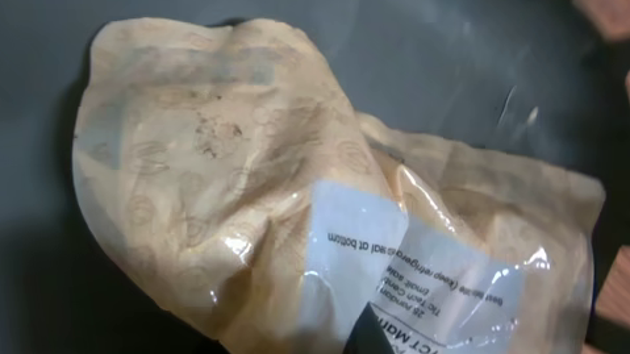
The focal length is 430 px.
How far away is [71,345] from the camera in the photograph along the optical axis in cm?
8.8

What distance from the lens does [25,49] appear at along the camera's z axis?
0.076 metres

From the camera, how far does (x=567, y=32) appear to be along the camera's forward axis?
0.115 m

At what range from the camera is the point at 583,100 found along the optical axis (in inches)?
4.93

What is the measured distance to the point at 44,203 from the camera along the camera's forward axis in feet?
0.268

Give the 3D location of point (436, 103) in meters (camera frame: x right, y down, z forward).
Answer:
(0.031, -0.019, 0.114)

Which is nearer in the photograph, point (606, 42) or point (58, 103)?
point (58, 103)

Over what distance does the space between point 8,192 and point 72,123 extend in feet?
0.060

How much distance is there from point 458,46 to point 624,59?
0.042 metres

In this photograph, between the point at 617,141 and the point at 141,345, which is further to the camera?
the point at 617,141

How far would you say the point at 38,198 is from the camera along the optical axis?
0.081 metres

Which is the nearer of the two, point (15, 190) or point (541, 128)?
point (15, 190)

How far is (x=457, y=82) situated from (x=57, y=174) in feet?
0.323

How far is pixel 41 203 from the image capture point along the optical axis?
8.1cm

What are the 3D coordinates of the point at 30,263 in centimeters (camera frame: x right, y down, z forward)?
(-5.8, 1.8, 8.2)

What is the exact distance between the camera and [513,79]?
4.78 inches

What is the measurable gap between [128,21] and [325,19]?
43 mm

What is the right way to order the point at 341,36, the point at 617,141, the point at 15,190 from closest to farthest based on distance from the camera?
the point at 15,190, the point at 341,36, the point at 617,141

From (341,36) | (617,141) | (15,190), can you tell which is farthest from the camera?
(617,141)

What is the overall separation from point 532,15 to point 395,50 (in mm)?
37

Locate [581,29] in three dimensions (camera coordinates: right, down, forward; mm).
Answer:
(67, -37, 113)

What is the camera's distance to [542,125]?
0.419 feet

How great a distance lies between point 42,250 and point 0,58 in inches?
1.52
